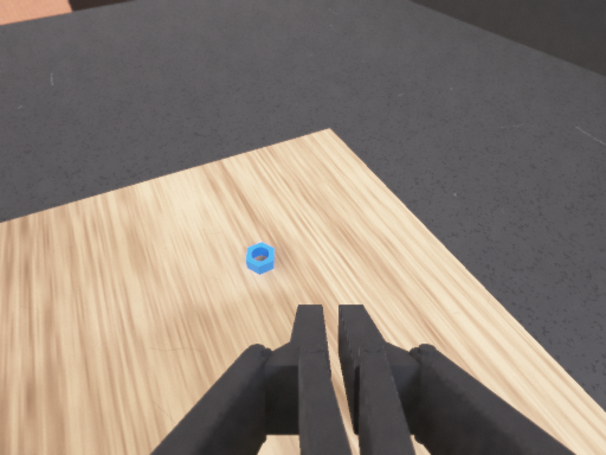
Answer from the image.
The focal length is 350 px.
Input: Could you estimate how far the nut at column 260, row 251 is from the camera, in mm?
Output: I'd say 215mm.
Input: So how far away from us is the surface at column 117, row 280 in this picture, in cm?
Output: The camera is 20.5cm from the surface at column 117, row 280.
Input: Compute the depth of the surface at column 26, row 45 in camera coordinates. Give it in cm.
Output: It's about 40.9cm away.
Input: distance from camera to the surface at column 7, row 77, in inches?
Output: Its depth is about 14.1in.
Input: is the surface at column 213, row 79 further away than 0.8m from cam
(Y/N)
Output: N
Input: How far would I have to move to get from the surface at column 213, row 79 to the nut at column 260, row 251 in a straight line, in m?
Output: It's about 0.233m.
